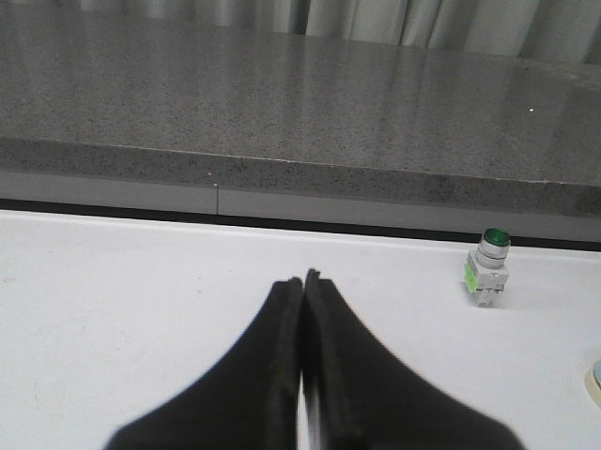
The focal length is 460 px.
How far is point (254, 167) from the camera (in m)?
0.510
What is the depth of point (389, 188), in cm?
52.7
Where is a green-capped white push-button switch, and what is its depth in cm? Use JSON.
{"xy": [488, 266], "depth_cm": 45.6}
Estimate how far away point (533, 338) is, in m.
0.449
